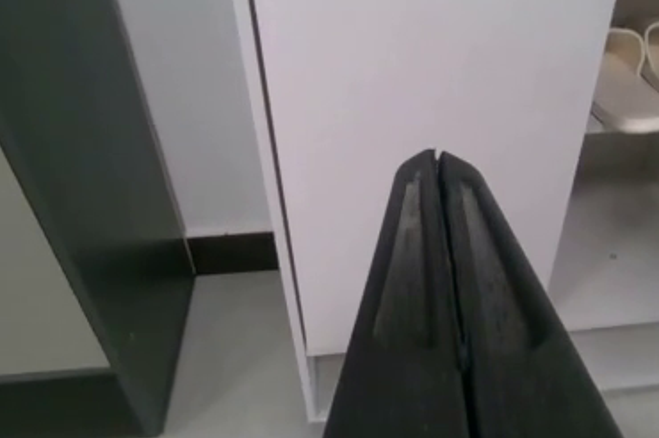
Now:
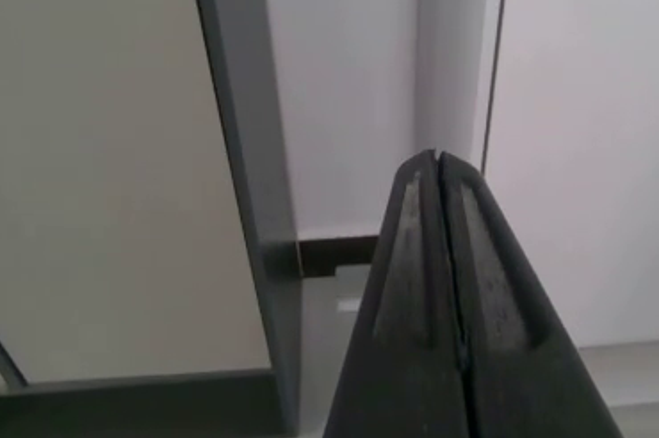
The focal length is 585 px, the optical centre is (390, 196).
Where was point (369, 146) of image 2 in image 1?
[244, 144]
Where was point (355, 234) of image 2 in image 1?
[243, 230]
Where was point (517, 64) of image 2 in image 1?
[283, 60]
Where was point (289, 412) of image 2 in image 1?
[141, 411]
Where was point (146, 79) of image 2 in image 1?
out of view
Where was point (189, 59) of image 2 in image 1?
out of view
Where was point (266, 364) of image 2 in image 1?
[103, 363]
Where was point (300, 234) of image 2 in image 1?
[186, 231]
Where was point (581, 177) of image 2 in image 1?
[385, 172]
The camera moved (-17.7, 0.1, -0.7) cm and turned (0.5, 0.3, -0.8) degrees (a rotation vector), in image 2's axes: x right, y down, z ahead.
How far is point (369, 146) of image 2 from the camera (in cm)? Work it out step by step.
In image 1: (244, 144)
Lens distortion: small
Corrected for the turn = (244, 144) rotated by (-0.5, -0.3, 0.8) degrees = (242, 147)
Disparity in x = 242 - 369 = -127 px
Pixels from centre = 242 - 390 = -148 px
Depth = (focal length * move right - pixels from centre * move ahead) / disparity = (585 * (-17.7) - (-148) * (-0.7)) / (-127) = (-10354.5 - 103.6) / (-127) = -10458.1 / (-127) = 82.3 cm
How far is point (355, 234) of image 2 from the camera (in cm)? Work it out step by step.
In image 1: (243, 230)
Lens distortion: small
Corrected for the turn = (243, 230) rotated by (-0.5, -0.3, 0.8) degrees = (239, 233)
Disparity in x = 239 - 355 = -116 px
Pixels from centre = 239 - 390 = -151 px
Depth = (focal length * move right - pixels from centre * move ahead) / disparity = (585 * (-17.7) - (-151) * (-0.7)) / (-116) = (-10354.5 - 105.7) / (-116) = -10460.2 / (-116) = 90.2 cm
